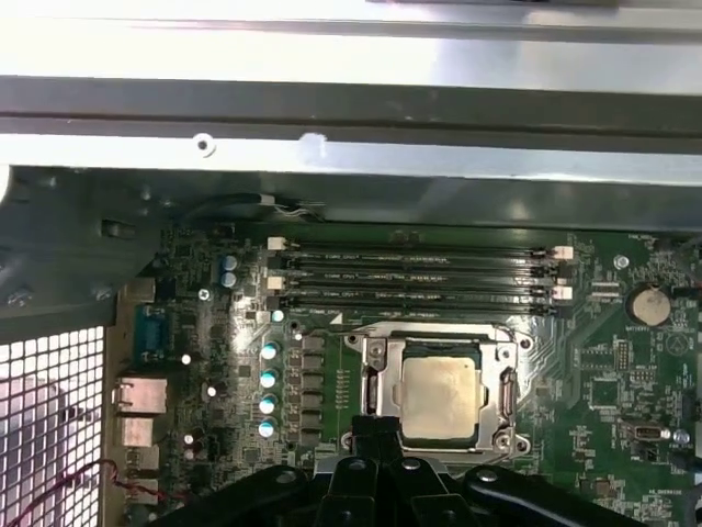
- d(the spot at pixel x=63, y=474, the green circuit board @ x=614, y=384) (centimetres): 27
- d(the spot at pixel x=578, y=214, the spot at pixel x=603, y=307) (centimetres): 7
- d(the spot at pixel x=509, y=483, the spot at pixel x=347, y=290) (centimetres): 15
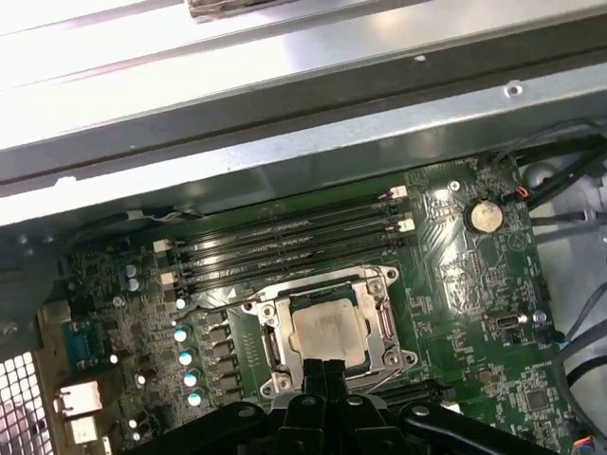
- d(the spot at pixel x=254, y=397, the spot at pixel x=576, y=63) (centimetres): 23
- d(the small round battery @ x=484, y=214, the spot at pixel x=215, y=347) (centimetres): 19
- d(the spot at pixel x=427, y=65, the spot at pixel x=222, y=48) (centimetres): 22
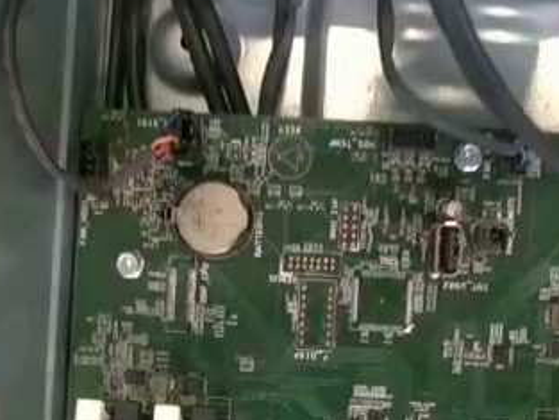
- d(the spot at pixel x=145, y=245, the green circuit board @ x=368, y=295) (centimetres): 7
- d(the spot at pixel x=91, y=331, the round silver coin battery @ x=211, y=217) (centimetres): 5
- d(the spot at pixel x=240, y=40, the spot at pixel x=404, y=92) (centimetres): 5
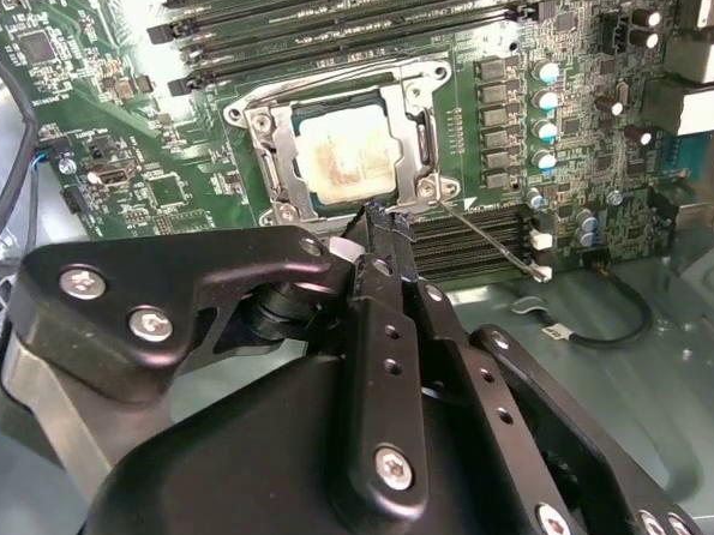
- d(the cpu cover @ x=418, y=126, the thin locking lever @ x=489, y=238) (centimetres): 7
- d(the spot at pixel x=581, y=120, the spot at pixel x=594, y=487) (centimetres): 18
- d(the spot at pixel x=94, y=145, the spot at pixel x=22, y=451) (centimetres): 15
